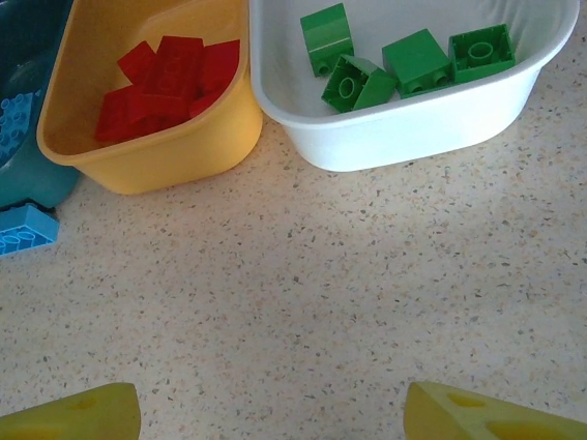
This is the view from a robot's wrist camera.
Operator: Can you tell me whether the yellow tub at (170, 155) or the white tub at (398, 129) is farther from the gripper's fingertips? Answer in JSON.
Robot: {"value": "yellow tub"}
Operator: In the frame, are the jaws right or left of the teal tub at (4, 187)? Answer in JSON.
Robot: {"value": "right"}
